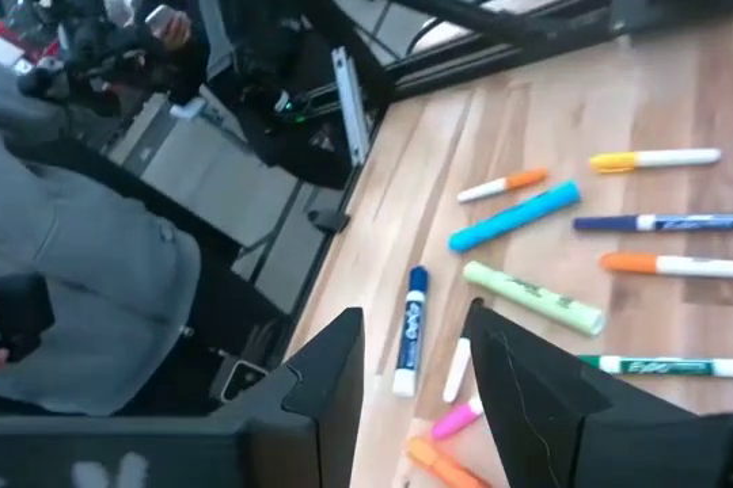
To line the hand up with the pink marker, how far left or right, and how far up or down, in cm? A rough figure will do. 6 cm right and 17 cm down in the end effector's frame.
Give the along-axis distance from the fingertip plane to the pink marker. [cm] A rough figure will do. Approximately 16 cm.
